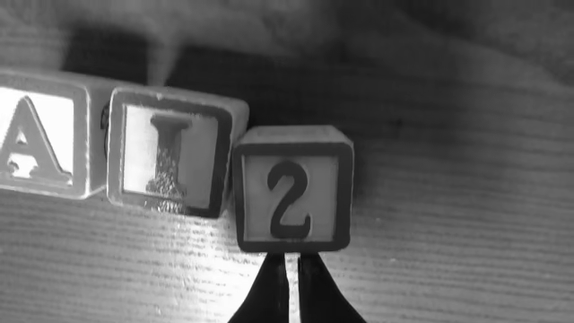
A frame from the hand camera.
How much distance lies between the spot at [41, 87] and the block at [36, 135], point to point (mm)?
12

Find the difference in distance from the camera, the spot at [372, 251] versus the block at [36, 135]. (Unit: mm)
39

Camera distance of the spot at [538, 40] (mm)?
92

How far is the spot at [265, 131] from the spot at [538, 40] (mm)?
92

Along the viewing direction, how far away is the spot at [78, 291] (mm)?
115

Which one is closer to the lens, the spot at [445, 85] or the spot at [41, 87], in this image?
spot at [41, 87]

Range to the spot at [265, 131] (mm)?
87

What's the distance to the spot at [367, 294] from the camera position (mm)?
114

